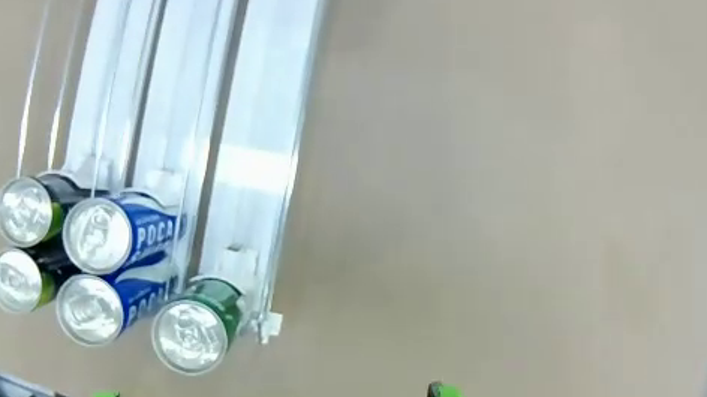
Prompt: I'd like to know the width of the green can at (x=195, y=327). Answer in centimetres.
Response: About 4.9 cm.

